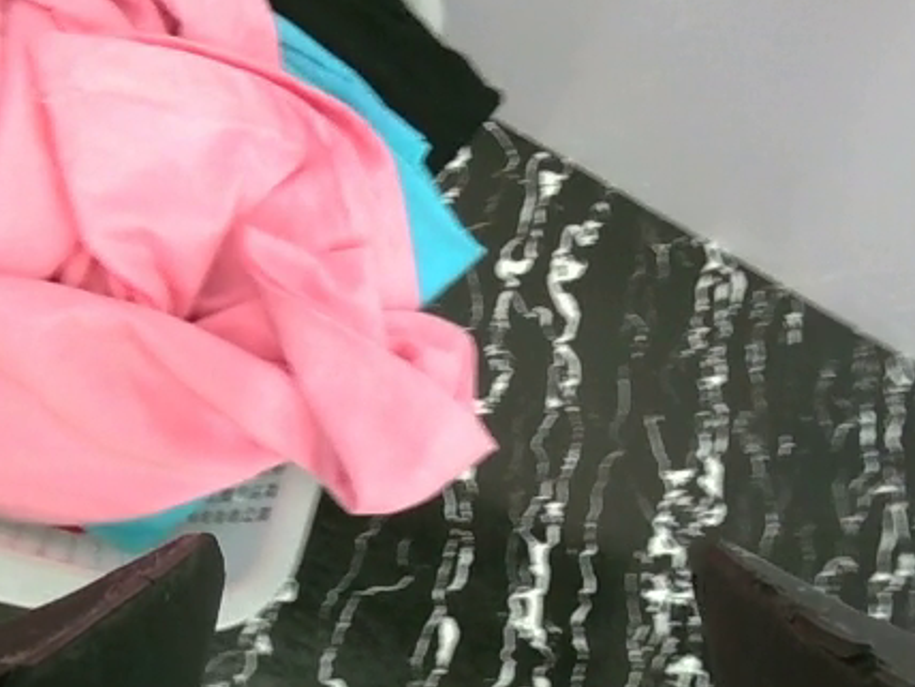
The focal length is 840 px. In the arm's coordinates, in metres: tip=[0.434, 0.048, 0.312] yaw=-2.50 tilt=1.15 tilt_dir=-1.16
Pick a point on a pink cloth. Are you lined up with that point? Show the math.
Pink cloth: pixel (97, 283)
Going straight down, the gripper lands at: (180, 614)
Gap right in the picture: about -0.060 m
Gap up in the picture: about 0.113 m
Picture right, in the arm's axes = (cos(yaw), sin(yaw)) = (cos(-2.50), sin(-2.50)) = (-0.801, -0.598)
Picture up, in the arm's axes = (-sin(yaw), cos(yaw)) = (0.598, -0.801)
Move = gap right * picture right + gap up * picture up = -0.060 * (-0.801, -0.598) + 0.113 * (0.598, -0.801) = (0.116, -0.055) m
Target = tip + move = (0.434, 0.048) + (0.116, -0.055) = (0.550, -0.007) m
Distance to move = sqrt(0.116^2 + (-0.055)^2) = 0.128 m
Lined up (within 0.02 m)? 0.128 >= 0.02, so no
